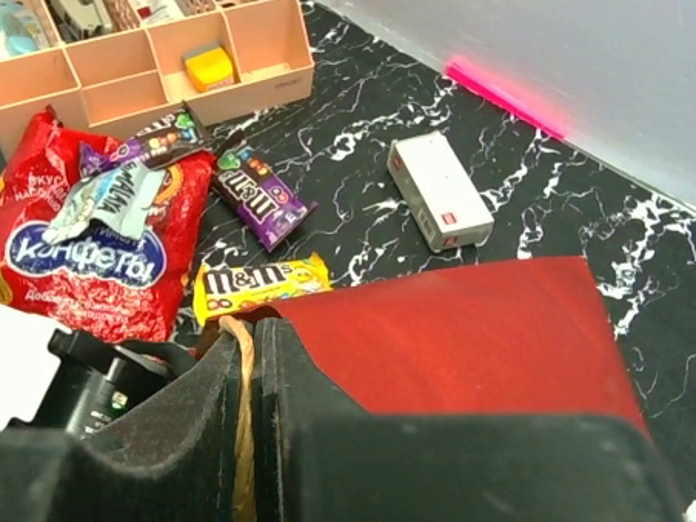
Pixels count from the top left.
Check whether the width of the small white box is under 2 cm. No
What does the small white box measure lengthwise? About 11.9 cm
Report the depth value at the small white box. About 54.7 cm
